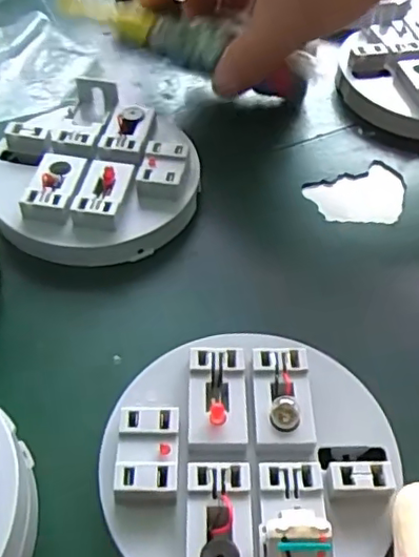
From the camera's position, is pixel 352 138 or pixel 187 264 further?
pixel 352 138

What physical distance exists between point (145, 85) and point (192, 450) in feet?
0.794

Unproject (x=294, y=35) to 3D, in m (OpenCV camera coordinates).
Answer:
(0.042, -0.120, 0.301)

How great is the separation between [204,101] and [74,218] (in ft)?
0.411

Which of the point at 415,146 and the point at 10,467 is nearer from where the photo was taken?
the point at 10,467

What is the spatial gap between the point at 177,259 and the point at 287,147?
9.8 cm

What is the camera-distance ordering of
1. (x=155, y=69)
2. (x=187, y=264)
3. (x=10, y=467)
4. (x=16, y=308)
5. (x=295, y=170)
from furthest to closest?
(x=155, y=69) > (x=295, y=170) > (x=187, y=264) > (x=16, y=308) > (x=10, y=467)

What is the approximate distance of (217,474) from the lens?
0.665ft

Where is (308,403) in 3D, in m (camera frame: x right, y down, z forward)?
(0.036, 0.045, 0.221)

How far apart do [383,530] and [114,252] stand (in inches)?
6.31

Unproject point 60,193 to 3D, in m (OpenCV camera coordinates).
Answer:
(-0.068, -0.039, 0.280)

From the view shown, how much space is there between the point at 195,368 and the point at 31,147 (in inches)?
6.00

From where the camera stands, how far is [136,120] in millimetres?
316

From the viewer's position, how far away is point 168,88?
367 mm

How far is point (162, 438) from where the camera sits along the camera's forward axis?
0.210 meters

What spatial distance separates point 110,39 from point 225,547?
0.310m

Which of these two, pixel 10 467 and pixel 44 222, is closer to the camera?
pixel 10 467

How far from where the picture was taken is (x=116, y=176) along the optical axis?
29.2 centimetres

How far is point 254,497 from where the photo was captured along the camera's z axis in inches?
7.85

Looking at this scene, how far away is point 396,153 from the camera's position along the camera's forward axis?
0.337m

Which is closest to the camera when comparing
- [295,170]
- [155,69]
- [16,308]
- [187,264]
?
[16,308]

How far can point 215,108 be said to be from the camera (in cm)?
35.3

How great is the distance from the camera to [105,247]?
276 mm
